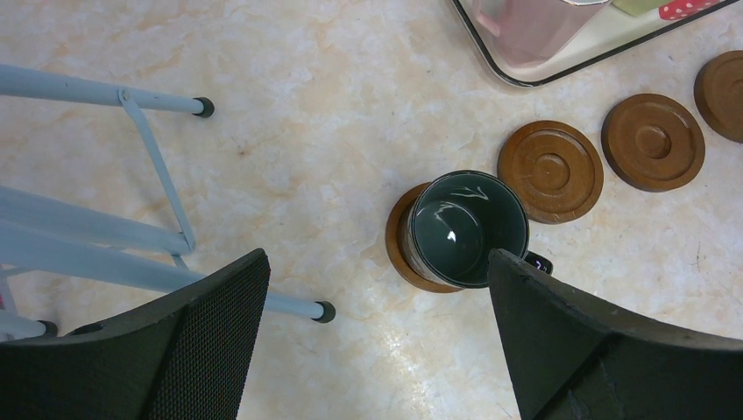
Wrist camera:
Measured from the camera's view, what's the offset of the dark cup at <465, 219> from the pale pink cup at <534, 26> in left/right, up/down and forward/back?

left by 2.3 in, then down by 7.0 in, then forward by 1.0 in

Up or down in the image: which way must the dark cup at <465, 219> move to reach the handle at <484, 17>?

up

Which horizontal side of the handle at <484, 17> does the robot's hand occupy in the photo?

left

